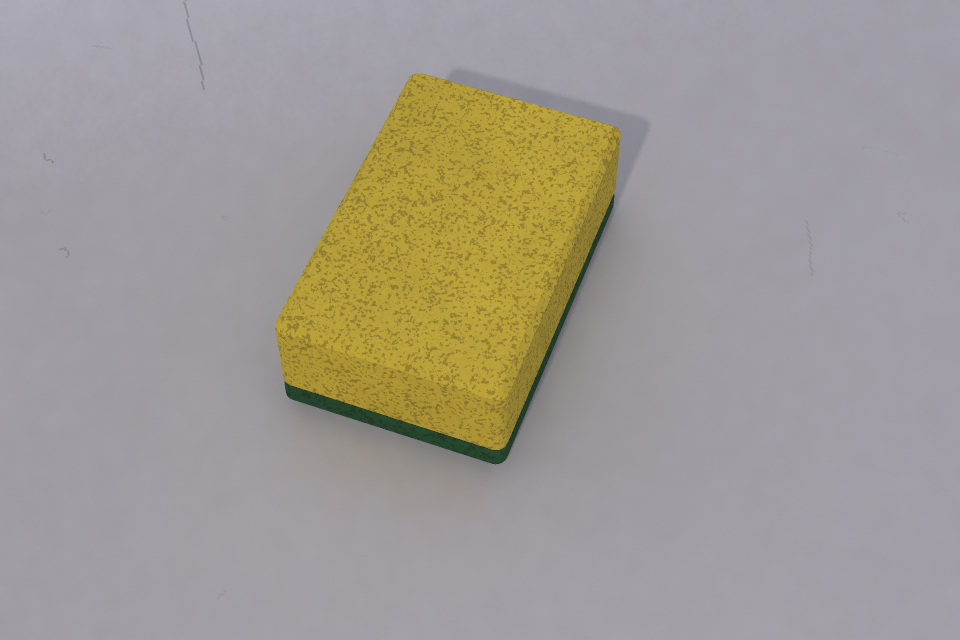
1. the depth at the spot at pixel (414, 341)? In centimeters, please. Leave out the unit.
42.3
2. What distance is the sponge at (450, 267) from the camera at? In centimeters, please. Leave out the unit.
43.7
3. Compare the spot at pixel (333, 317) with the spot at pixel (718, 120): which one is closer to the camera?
spot at pixel (333, 317)
